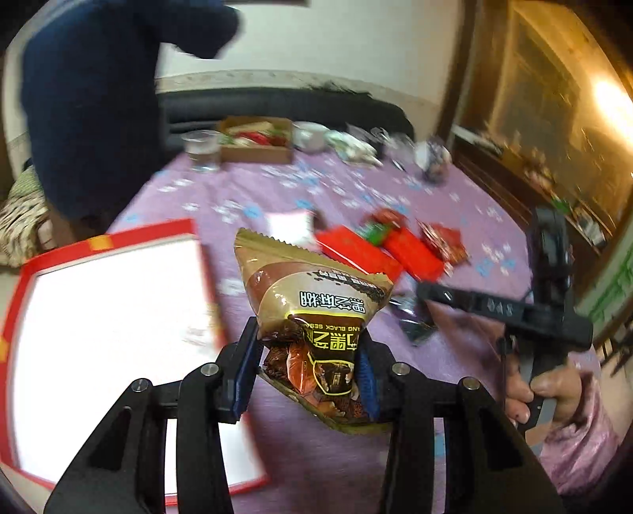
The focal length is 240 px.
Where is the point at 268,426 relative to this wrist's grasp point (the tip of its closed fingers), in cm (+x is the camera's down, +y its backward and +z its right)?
(8.5, -1.4, -2.6)

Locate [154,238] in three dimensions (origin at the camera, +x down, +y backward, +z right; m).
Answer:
(-0.025, -0.239, -0.170)

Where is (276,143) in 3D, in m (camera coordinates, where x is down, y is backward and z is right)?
(-0.275, -0.531, -0.067)

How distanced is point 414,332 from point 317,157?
1.518ft

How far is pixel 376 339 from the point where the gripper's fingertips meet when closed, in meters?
0.12

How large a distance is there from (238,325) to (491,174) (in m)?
1.40

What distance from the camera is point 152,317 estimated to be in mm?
181

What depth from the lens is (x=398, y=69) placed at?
131.5cm

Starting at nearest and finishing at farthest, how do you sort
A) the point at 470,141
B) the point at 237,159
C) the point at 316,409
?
the point at 316,409, the point at 237,159, the point at 470,141

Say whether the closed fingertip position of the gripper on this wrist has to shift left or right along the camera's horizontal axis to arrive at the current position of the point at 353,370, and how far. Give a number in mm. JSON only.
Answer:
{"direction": "right", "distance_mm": 20}

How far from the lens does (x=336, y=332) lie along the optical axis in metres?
0.09

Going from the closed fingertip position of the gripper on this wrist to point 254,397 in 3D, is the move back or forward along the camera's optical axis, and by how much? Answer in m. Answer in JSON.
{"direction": "forward", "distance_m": 0.030}

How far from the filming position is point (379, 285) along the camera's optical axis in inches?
4.21

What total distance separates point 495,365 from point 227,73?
188.8 cm

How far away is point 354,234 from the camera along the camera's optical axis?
0.31 meters

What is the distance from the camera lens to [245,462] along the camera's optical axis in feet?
0.37

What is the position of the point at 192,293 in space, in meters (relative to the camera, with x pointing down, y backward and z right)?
(0.031, -0.208, -0.104)

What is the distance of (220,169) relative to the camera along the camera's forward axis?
435mm

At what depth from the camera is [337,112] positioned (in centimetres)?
134.0

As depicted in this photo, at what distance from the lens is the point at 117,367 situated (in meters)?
0.14

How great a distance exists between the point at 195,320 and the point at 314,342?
141 millimetres

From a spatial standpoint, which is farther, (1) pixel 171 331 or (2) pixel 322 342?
(1) pixel 171 331

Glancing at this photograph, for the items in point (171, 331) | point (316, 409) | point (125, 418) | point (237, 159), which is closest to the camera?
point (125, 418)

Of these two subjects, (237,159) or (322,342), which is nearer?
(322,342)

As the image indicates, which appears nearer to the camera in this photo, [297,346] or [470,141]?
[297,346]

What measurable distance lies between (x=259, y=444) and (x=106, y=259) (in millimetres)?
255

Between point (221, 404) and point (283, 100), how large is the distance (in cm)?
158.9
